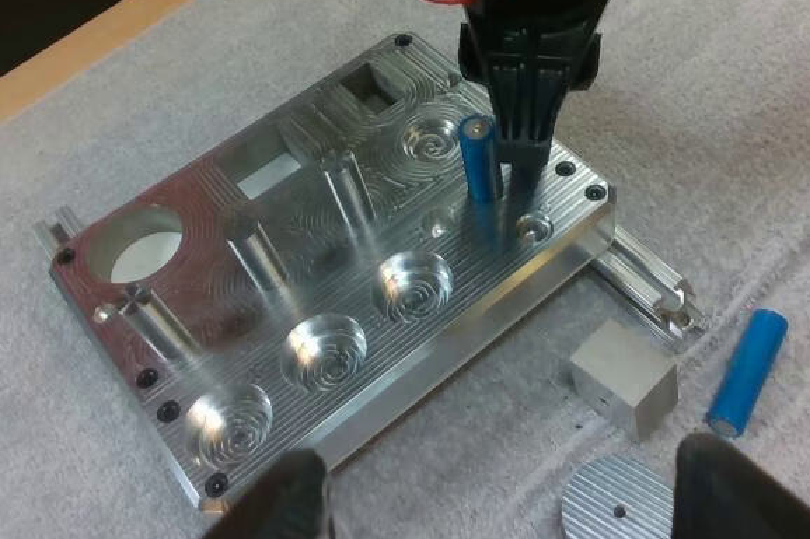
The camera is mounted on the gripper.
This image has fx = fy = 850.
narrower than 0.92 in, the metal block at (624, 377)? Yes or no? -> no
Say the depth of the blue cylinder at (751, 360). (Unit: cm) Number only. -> 41.2
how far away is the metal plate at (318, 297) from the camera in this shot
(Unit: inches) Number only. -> 16.3
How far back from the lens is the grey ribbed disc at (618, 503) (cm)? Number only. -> 36.9
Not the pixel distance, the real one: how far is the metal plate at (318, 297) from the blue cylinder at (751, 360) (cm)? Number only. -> 21.1
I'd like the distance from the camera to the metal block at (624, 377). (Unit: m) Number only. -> 0.388
